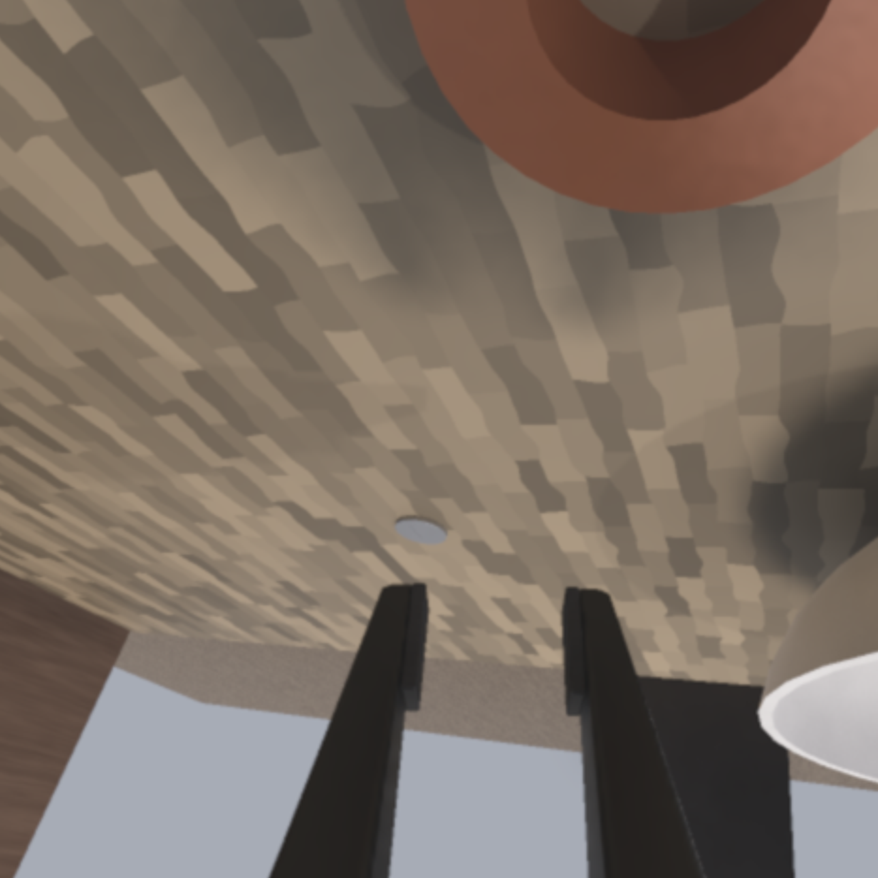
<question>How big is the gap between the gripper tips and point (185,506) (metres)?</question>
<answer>Around 0.187 metres to point (185,506).</answer>
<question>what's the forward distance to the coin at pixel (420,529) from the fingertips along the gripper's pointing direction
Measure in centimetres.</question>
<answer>7.6 centimetres ahead.</answer>
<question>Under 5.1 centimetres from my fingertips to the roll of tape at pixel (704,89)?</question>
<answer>no</answer>
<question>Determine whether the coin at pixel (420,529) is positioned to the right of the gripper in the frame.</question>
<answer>no</answer>
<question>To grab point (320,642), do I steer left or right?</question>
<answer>Pretty sure it's left.</answer>
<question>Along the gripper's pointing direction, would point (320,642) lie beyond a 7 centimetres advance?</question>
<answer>yes</answer>
